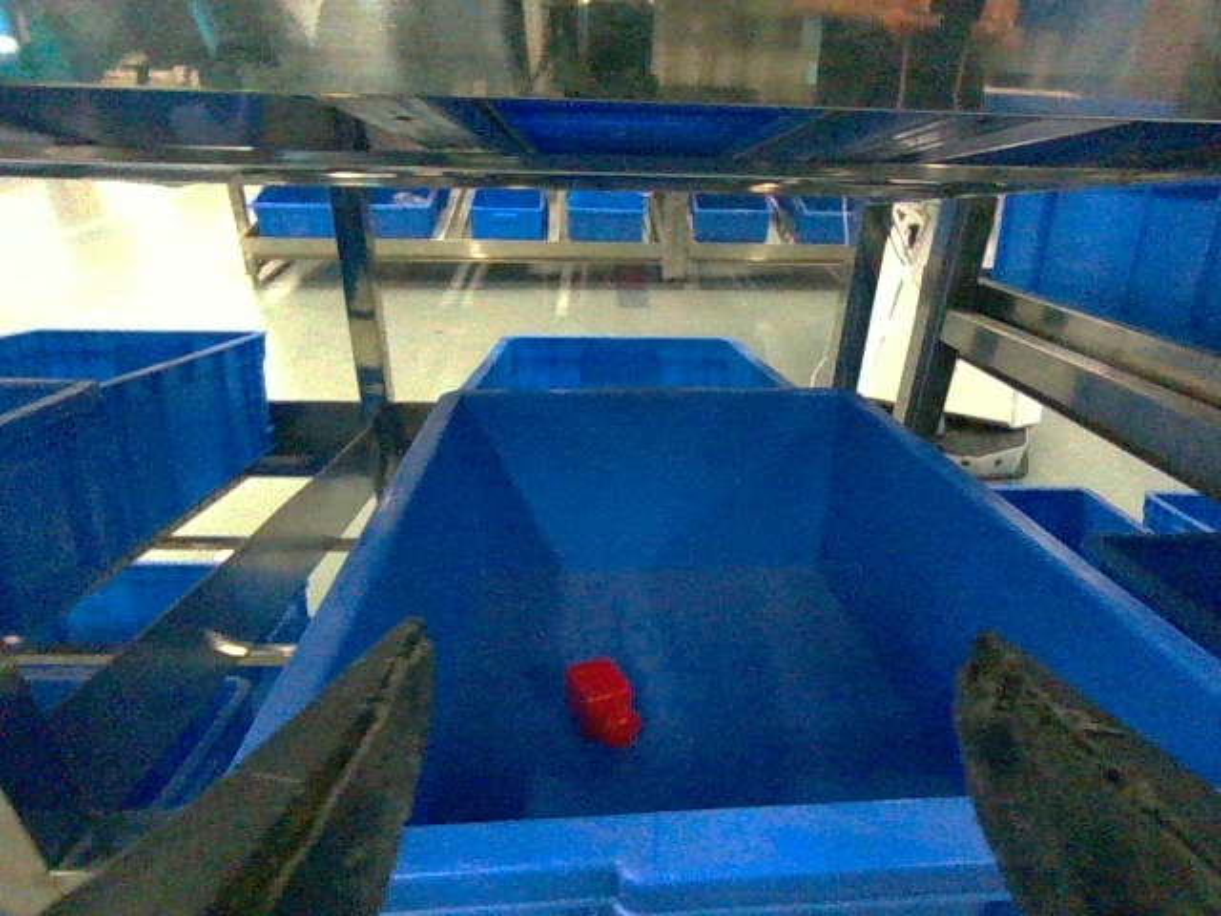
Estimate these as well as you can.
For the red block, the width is 1.6 inches.
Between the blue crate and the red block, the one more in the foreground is the blue crate.
